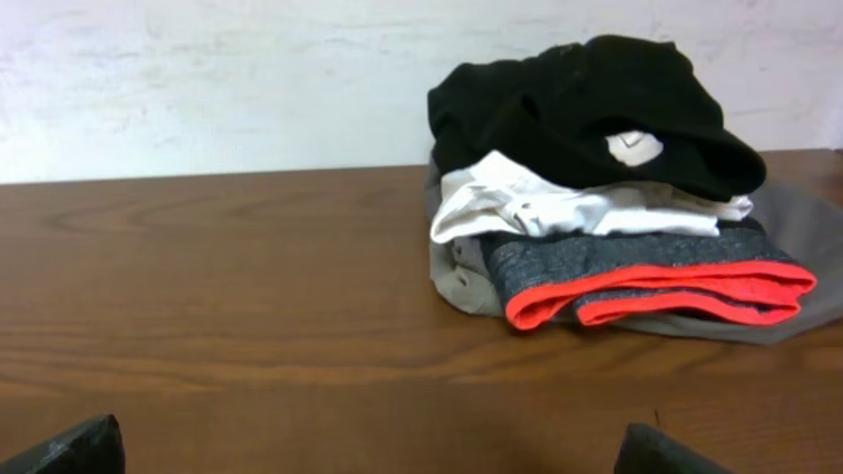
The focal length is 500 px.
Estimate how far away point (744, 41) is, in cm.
51.8
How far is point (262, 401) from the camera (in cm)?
30.6
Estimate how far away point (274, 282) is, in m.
0.41
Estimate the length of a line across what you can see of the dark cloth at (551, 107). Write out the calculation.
Actual size ~ 22.9 cm
Opposite edges: (428, 96), (723, 123)
Apparent size = sqrt((723 - 428)**2 + (123 - 96)**2) = 296 px
